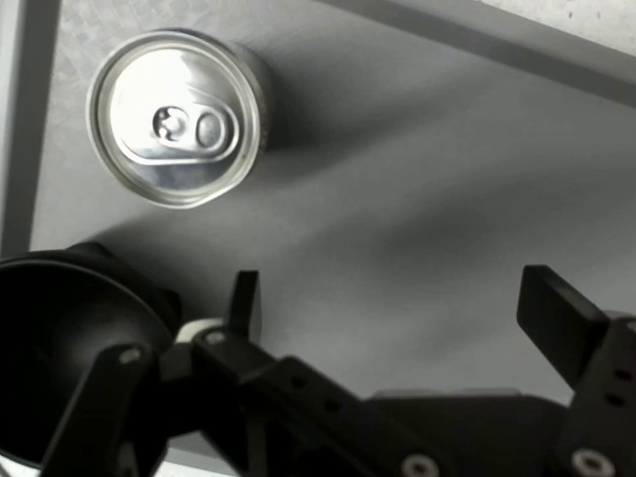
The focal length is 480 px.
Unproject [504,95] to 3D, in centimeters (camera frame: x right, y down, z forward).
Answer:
(9.7, -7.5, 25.6)

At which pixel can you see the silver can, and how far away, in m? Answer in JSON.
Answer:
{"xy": [175, 119], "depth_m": 0.150}

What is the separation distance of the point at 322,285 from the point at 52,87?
0.180 meters

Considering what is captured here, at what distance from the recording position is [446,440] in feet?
0.277

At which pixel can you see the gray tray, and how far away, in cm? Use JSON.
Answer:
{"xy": [374, 87], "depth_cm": 25.1}

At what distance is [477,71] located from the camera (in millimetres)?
251

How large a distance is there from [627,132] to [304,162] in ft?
0.574

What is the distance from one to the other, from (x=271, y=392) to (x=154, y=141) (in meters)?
0.098

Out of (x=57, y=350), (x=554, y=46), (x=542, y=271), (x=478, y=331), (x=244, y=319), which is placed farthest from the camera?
(x=478, y=331)

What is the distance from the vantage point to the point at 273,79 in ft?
0.808

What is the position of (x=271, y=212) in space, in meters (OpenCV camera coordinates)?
(-0.026, -0.014, 0.271)

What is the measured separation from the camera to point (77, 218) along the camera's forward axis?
265 millimetres

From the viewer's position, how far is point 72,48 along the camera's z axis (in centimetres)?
23.5

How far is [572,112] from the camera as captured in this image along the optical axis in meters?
0.261

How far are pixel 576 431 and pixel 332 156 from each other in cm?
20.2

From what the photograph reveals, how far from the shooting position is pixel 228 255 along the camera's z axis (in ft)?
0.912

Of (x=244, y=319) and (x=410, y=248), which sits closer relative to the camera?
(x=244, y=319)

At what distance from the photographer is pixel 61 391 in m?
0.273

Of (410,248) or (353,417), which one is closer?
(353,417)
